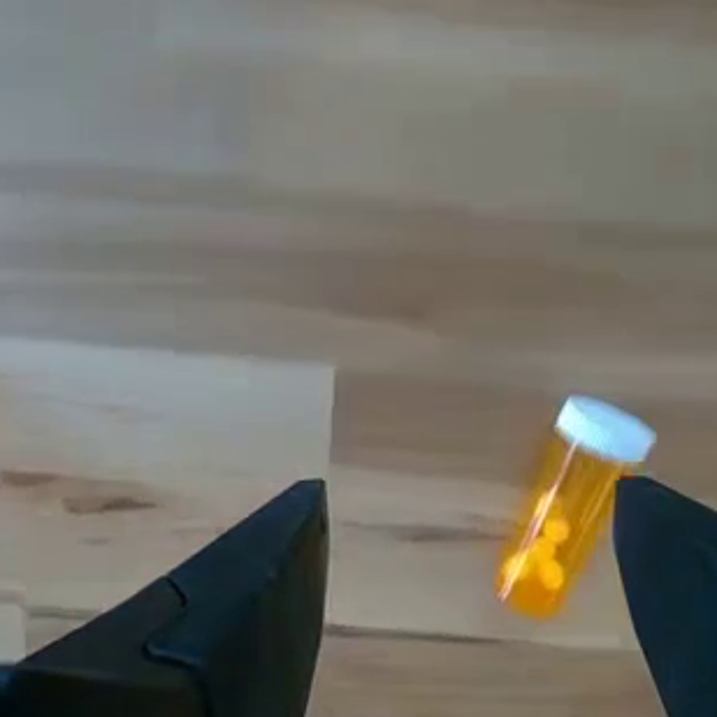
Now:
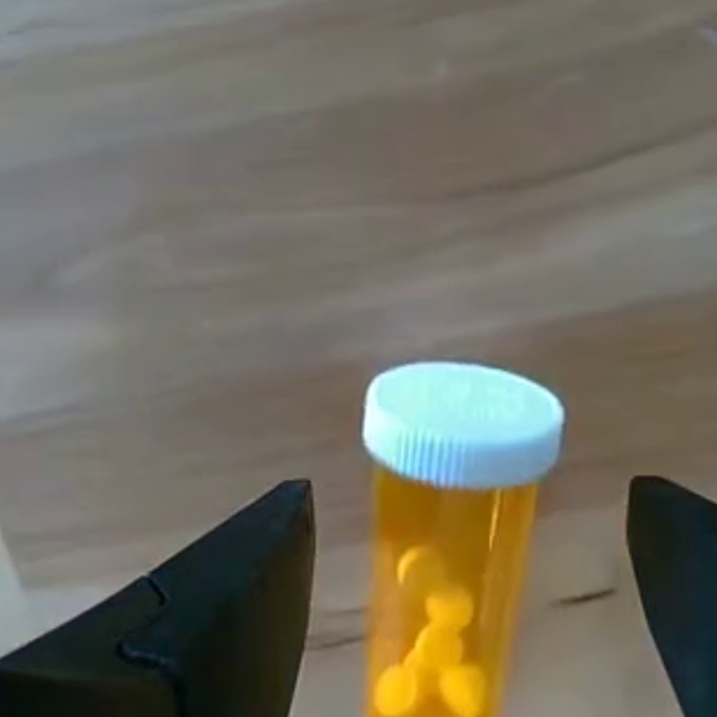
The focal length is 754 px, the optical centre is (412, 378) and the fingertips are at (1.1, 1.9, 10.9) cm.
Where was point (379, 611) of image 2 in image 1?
[519, 525]
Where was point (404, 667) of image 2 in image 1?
[522, 557]
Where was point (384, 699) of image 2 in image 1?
[506, 571]
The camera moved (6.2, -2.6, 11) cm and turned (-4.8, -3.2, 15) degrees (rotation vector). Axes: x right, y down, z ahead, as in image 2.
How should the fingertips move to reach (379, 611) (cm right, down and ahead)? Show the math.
Same point in image 1: (519, 525)
Lens distortion: small
Without the rotation = (519, 525) rotated by (4.8, 3.2, -15) degrees = (587, 424)
Parallax in x = 587 - 379 = 208 px
Pixels from centre = 587 - 412 = 175 px
Depth = (focal length × move right - pixels from centre × move ahead) / parallax = (754 × 6.2 - 175 × 11) / 208 = (4674.8 - 1925) / 208 = 2749.8 / 208 = 13.2 cm
Right of the camera = (x - centre x) × depth / focal length = (379 - 412) × 13.2 / 754 = -0.6 cm
Down from the camera = (y - centre y) × depth / focal length = (611 - 378) × 13.2 / 754 = 4.1 cm
Offset = (right, down, depth) - fingertips = (-0.6, 4.1, 13.2) - (1.1, 1.9, 10.9) = (-1.7, 2.2, 2.3) cm
Between the fingers? no
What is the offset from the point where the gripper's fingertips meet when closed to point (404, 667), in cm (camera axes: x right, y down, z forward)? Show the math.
Same point in image 1: (522, 557)
Lens distortion: small
Without the rotation = (522, 557) rotated by (4.8, 3.2, -15) degrees = (597, 454)
Parallax in y = 454 - 667 = -213 px
Pixels from centre = 454 - 378 = 76 px
Depth = (focal length × move down - pixels from centre × move ahead) / parallax = (754 × (-2.6) - 76 × 11) / (-213) = (-1960.4 - 836) / (-213) = -2796.4 / (-213) = 13.1 cm
Right of the camera = (x - centre x) × depth / focal length = (404 - 412) × 13.1 / 754 = -0.1 cm
Down from the camera = (y - centre y) × depth / focal length = (667 - 378) × 13.1 / 754 = 5.0 cm
Offset = (right, down, depth) - fingertips = (-0.1, 5.0, 13.1) - (1.1, 1.9, 10.9) = (-1.2, 3.1, 2.2) cm
Between the fingers? no
